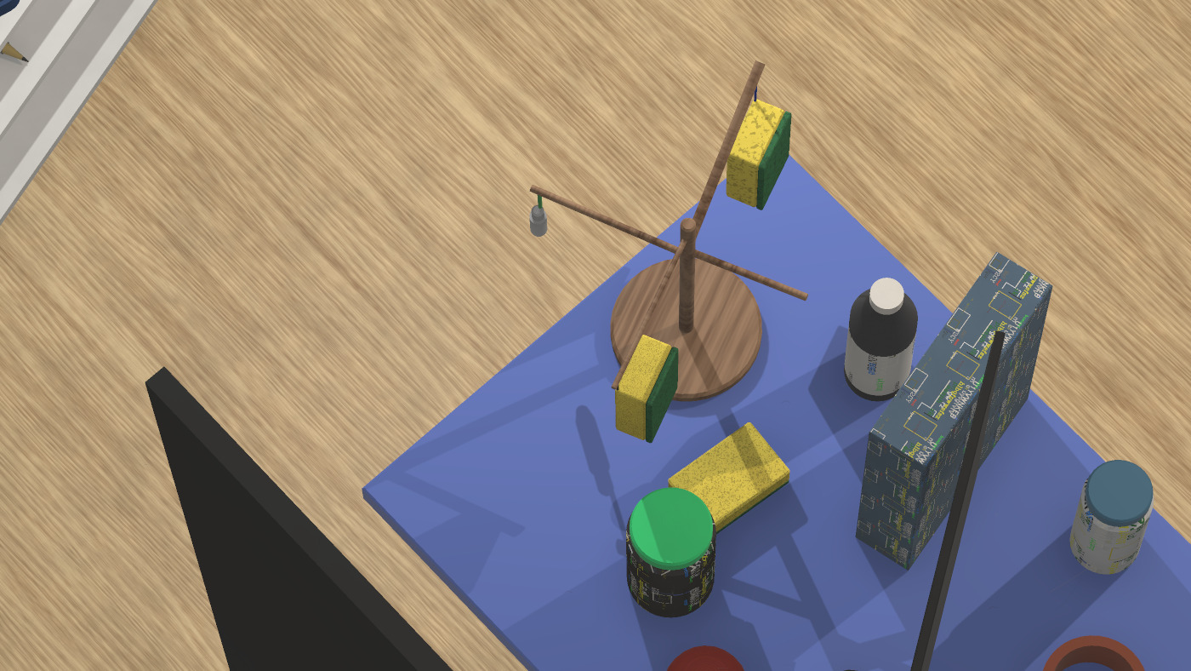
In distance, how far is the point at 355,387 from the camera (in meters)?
4.974

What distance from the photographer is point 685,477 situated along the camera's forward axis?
12.881 ft

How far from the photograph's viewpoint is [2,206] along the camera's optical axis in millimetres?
5051

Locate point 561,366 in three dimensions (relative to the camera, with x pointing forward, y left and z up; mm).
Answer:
(3998, 32, -29)

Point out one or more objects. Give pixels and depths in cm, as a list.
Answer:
- sponge (733, 475): 392.6 cm
- jar (670, 553): 378.0 cm

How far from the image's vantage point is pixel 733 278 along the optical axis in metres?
4.014

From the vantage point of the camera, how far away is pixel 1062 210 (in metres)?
5.047

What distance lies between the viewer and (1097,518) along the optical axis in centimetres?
380.0

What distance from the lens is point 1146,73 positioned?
5.112m

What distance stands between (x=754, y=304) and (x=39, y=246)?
131.0 centimetres

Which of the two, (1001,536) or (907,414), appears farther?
(1001,536)

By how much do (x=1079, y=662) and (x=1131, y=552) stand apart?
0.110m

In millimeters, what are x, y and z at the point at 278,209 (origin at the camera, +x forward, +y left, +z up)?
(5059, 369, 146)

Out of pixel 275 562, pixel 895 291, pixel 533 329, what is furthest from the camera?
pixel 533 329

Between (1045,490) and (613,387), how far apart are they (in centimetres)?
45.5

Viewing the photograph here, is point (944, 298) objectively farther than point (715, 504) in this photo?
Yes

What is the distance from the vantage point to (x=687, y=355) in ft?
13.077

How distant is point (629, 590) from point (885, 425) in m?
0.344
